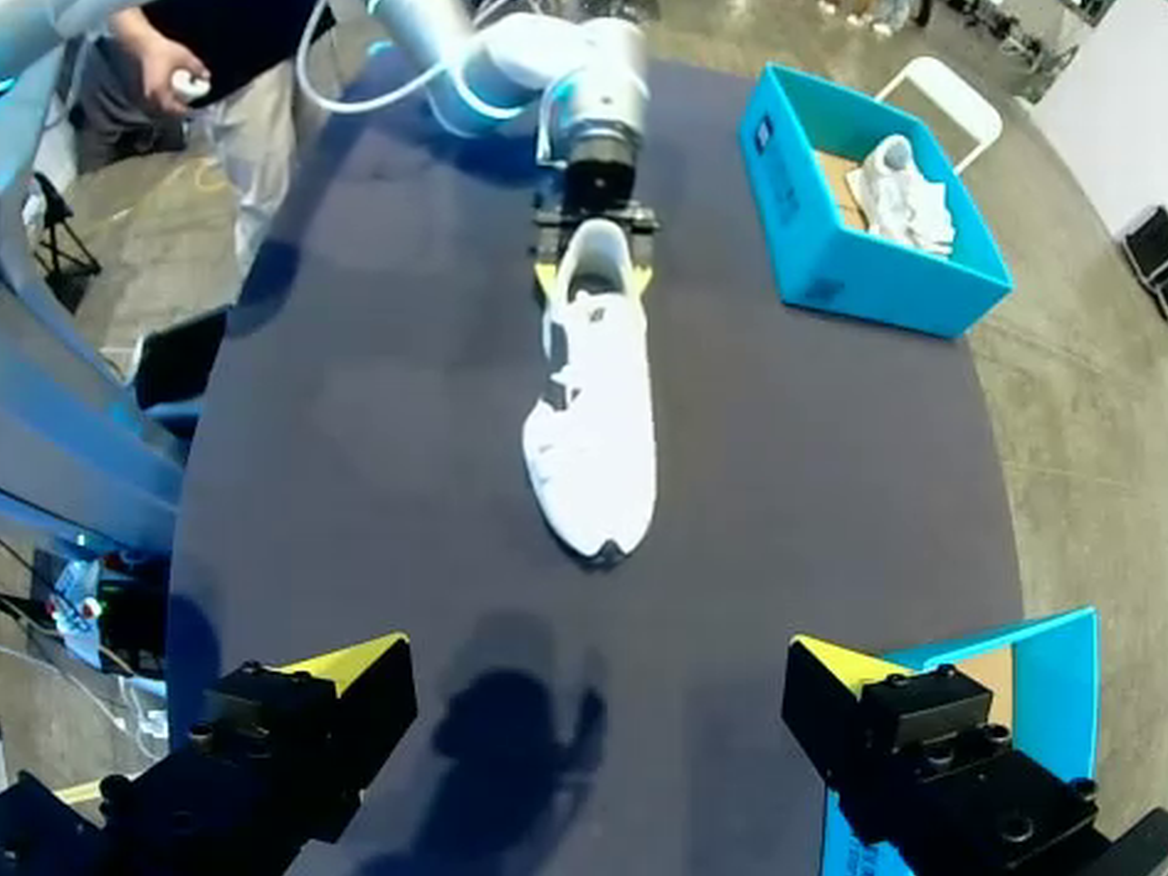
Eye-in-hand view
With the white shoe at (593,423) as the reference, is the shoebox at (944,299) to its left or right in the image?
Right
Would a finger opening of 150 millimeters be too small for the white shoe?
No
